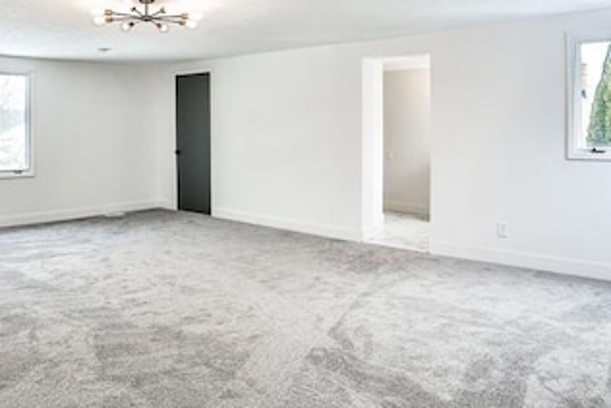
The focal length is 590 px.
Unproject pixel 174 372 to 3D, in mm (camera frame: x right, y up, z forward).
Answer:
(-702, -875, 3198)

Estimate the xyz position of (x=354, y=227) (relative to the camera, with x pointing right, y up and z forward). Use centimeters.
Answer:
(53, -24, 712)

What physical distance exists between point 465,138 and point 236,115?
10.8ft

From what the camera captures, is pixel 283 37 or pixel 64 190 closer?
pixel 283 37

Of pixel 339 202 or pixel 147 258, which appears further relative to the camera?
pixel 339 202

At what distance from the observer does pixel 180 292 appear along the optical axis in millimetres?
4687

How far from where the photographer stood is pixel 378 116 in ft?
23.7

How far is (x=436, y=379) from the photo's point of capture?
3.31m

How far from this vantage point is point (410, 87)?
9.12m

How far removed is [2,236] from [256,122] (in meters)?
3.52

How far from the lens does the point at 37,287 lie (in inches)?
185

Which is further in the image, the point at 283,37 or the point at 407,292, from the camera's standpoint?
the point at 283,37

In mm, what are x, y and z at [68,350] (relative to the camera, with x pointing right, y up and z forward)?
(-1380, -847, 3410)

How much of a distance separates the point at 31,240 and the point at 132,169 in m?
2.65

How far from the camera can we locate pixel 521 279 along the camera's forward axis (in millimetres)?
5451

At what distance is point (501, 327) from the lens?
419cm

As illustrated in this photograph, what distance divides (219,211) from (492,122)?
4056 millimetres

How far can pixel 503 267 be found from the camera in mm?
5878

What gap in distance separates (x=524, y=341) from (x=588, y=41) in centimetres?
290

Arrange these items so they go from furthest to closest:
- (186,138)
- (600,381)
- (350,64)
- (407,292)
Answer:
(186,138) > (350,64) > (407,292) > (600,381)

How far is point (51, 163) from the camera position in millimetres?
7930

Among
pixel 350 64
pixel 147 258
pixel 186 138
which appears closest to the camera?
pixel 147 258

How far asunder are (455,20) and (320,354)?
3.44 m
